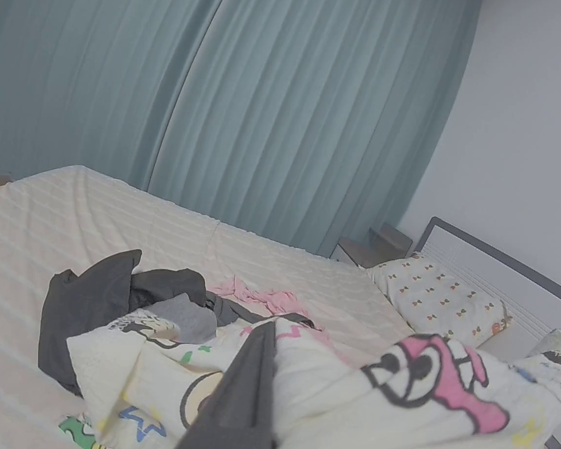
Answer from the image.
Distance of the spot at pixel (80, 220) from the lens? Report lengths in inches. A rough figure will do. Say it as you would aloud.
twenty-seven inches
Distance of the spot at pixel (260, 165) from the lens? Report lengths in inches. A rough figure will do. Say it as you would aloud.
fifty-seven inches
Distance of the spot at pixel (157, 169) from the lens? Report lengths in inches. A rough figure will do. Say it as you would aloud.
fifty-three inches
